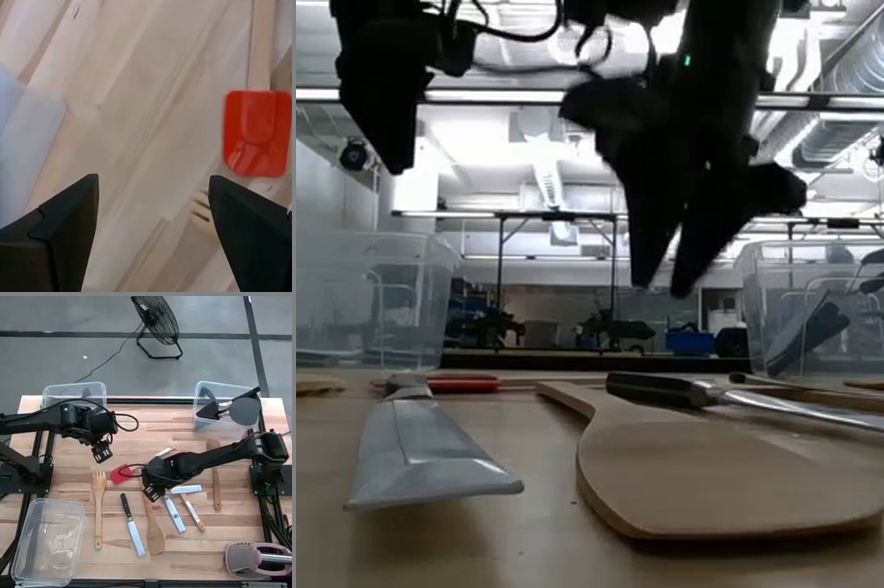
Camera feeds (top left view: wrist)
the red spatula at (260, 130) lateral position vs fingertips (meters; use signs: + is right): 0.119
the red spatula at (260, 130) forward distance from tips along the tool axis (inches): 6.3
